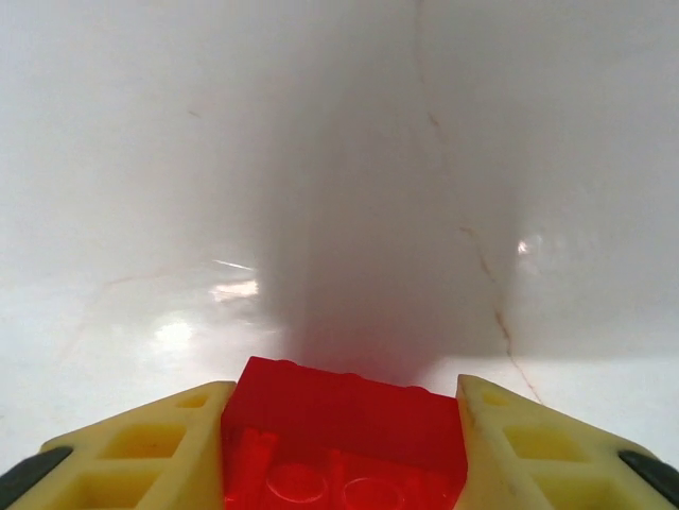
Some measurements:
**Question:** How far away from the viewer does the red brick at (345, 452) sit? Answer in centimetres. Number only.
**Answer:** 8

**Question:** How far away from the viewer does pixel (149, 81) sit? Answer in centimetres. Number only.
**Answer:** 9

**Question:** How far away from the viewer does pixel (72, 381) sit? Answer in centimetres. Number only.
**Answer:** 13

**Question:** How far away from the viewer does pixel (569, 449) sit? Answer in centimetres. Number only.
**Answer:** 7

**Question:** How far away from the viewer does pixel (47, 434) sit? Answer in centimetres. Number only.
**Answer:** 14

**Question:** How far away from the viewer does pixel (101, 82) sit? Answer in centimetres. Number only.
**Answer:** 9

